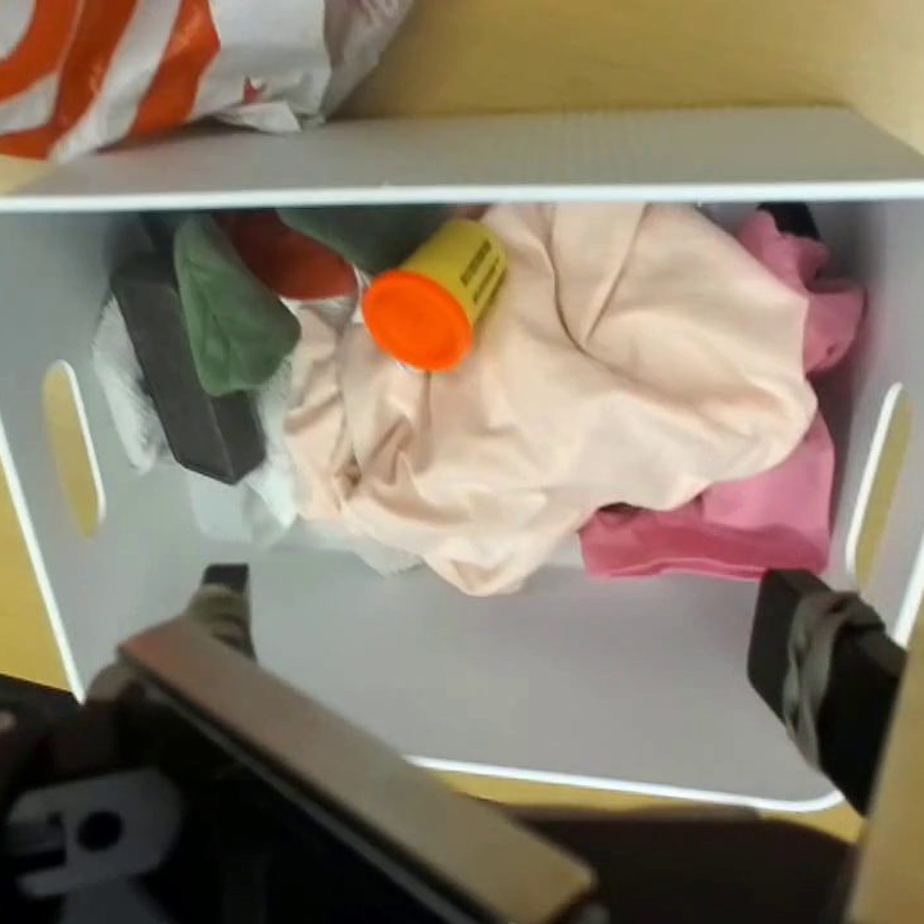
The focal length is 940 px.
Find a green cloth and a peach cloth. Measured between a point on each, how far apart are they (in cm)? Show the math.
Green cloth: at (240, 322), depth ~ 39.8 cm
Peach cloth: at (623, 395), depth ~ 39.8 cm
Offset across the image ~ 16.5 cm
Depth offset = 39.8 - 39.8 = 0.0 cm
Distance = sqrt(offset across the image**2 + depth offset**2) = sqrt(16.5**2 + 0.0**2) = 16.5 cm
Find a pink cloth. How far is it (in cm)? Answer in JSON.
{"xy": [753, 528], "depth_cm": 45.8}
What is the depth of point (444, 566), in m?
0.488
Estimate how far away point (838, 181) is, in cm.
28.5
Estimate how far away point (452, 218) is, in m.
0.416
